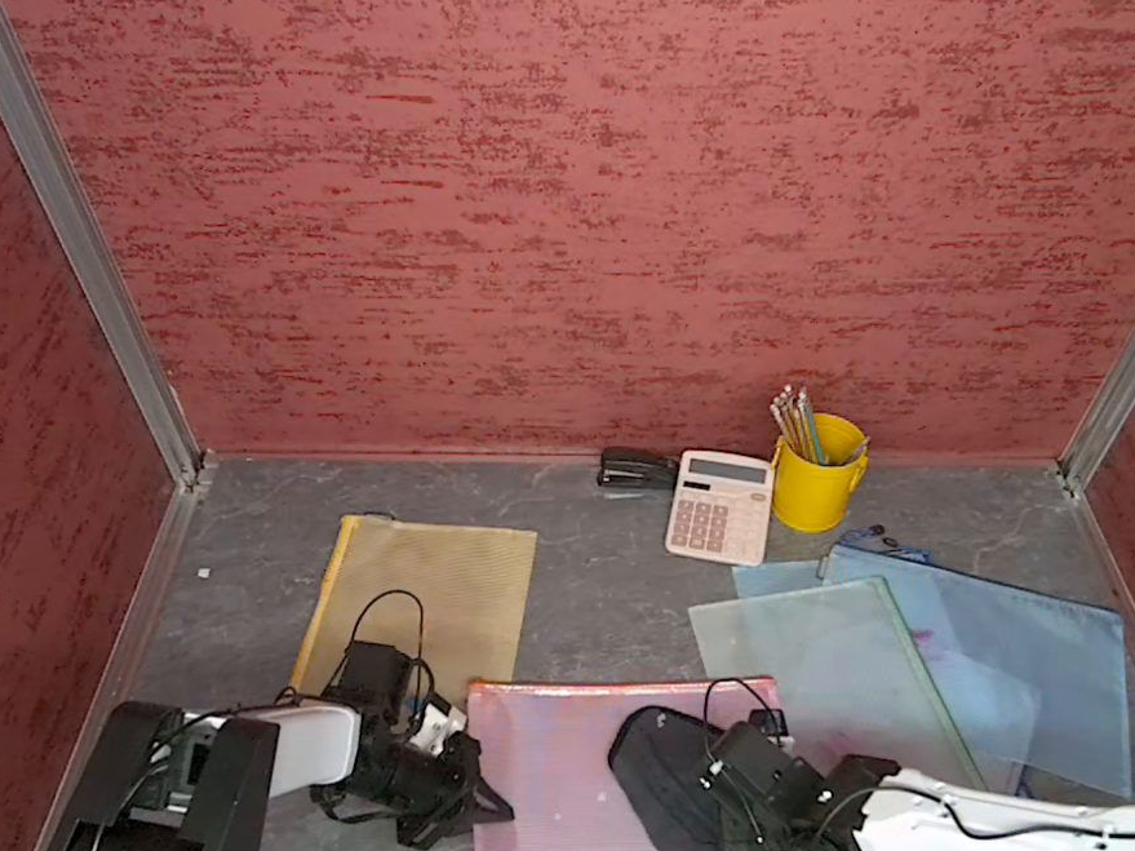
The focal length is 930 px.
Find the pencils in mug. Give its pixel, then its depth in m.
(792, 408), 1.055 m
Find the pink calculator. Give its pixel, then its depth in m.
(722, 512), 1.153 m
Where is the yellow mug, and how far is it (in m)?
(812, 497), 1.113 m
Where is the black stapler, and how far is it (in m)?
(619, 471), 1.198 m
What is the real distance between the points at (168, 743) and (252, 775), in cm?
7.3
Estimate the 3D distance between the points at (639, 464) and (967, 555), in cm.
41.9
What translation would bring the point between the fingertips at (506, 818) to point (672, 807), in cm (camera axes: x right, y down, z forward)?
16.2, -1.2, -0.6
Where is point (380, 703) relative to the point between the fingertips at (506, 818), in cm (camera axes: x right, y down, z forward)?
-9.8, -13.3, -11.8
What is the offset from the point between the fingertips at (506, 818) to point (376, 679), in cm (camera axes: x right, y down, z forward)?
-10.4, -15.1, -10.7
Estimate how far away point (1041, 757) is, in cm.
96.5
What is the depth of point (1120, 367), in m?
1.131
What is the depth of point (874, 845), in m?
0.599
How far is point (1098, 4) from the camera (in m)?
0.833
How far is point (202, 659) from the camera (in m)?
1.046
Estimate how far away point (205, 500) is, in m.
1.212
